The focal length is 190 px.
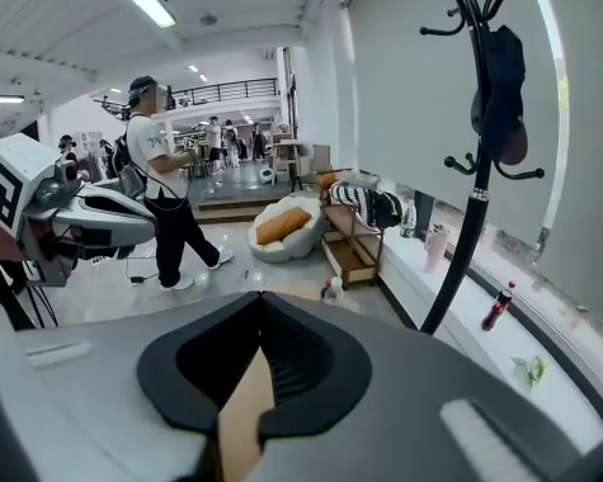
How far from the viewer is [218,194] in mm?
3197

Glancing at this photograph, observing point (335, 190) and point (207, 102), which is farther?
point (207, 102)

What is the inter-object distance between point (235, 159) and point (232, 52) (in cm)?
215.5

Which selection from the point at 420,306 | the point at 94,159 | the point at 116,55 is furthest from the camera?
the point at 94,159

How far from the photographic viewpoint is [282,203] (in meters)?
2.231

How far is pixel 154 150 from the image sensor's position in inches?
31.74

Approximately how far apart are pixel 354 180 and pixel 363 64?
1.233 metres

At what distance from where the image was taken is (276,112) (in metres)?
3.637

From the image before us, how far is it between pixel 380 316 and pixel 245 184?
332.2 cm

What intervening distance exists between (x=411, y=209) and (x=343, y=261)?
69.0 cm

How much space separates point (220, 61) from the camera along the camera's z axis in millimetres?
2700

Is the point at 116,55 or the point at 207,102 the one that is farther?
the point at 207,102

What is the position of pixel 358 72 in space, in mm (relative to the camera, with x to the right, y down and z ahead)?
(652, -1617, 1473)

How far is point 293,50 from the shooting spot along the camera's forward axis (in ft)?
8.368

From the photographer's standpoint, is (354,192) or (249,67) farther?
(249,67)

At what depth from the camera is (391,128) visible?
1311 mm

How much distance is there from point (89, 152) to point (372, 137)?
5.386 m

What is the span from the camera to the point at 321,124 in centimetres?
229.0

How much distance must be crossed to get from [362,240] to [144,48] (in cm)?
410.6

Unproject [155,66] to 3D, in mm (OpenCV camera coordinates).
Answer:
(-2232, -2712, 1685)

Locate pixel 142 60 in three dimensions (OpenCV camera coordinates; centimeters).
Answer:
(-245.9, -283.8, 154.6)

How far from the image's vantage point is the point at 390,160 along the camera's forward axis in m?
1.447

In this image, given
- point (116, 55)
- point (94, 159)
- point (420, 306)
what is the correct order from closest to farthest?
point (420, 306) < point (116, 55) < point (94, 159)
